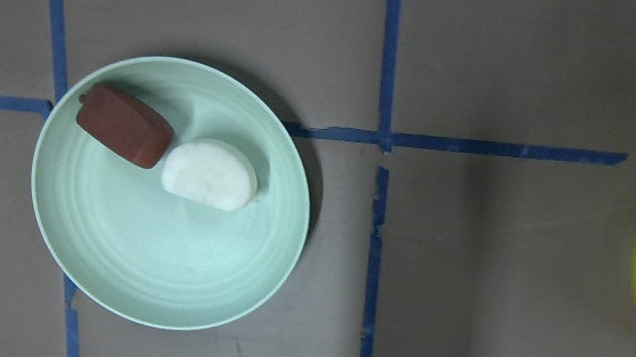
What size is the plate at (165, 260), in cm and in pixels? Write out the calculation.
True size ~ 19.9 cm
Opposite edges: (68, 92), (270, 294)
Size in the image = sqrt((270 - 68)**2 + (294 - 92)**2) = 286 px
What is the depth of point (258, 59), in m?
0.383
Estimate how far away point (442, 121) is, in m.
0.394
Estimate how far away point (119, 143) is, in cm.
35.4
